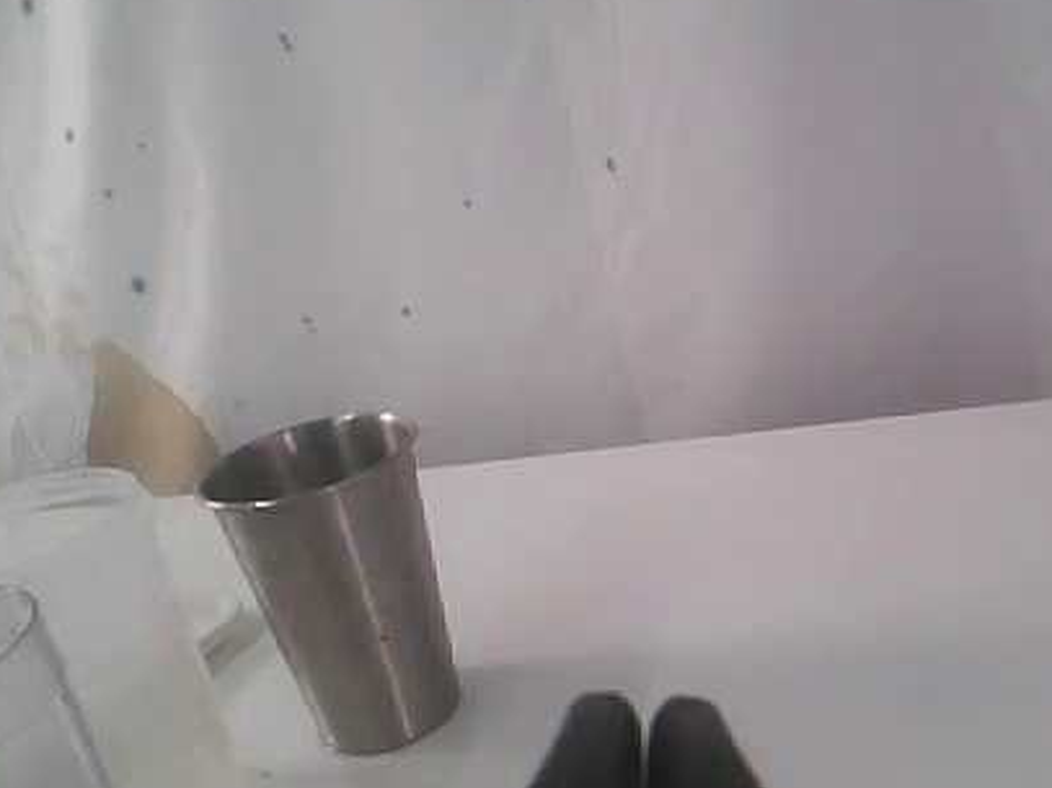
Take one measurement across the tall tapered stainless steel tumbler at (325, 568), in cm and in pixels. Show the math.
Actual size ≈ 13.8 cm
Opposite edges: (299, 426), (359, 754)
Size in the image = √((359 - 299)² + (754 - 426)²) = 333 px
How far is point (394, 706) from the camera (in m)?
0.51
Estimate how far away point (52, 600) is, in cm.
40.7
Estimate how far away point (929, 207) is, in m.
0.74
